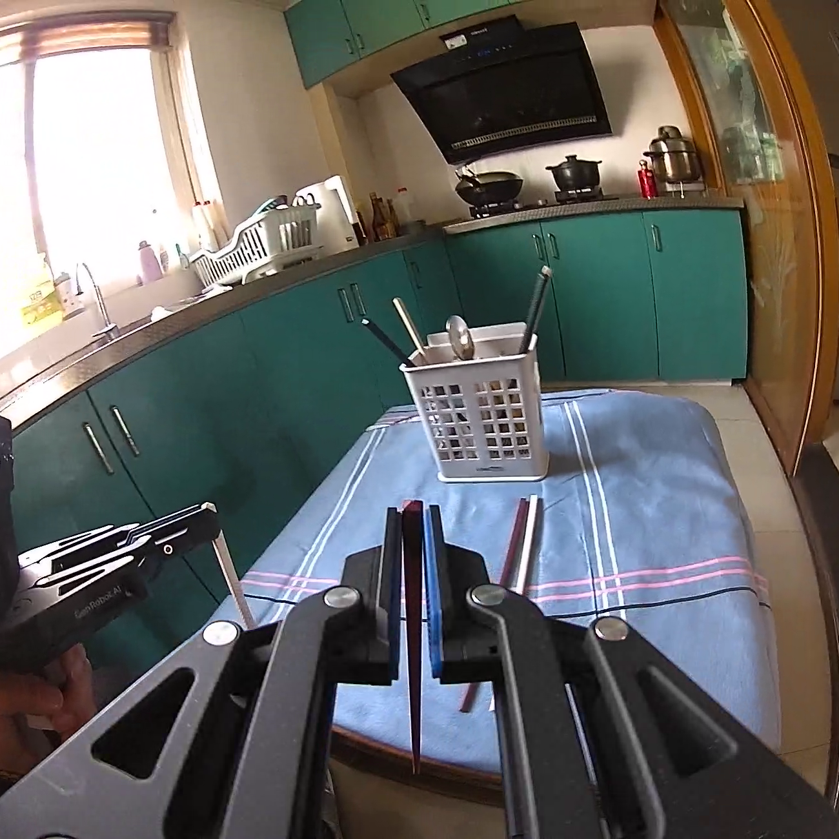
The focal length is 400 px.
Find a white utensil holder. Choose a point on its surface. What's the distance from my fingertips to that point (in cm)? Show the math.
Where the fingertips would meet: at (418, 528), depth ~ 12.9 cm
White utensil holder: at (478, 420), depth ~ 43.6 cm
Forward = object depth - fingertip depth = 43.6 - 12.9 = 30.7 cm
Right of the fingertips ~ 6.9 cm
Down from the fingertips ~ -3.5 cm
Straight-line distance = sqrt(forward**2 + right**2 + down**2) = sqrt(30.7**2 + 6.9**2 + (-3.5)**2) = 31.7 cm
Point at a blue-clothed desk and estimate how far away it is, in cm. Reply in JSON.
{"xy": [665, 517], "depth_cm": 33.1}
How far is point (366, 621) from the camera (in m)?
0.079
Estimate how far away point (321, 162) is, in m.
1.653
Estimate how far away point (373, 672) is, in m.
0.067
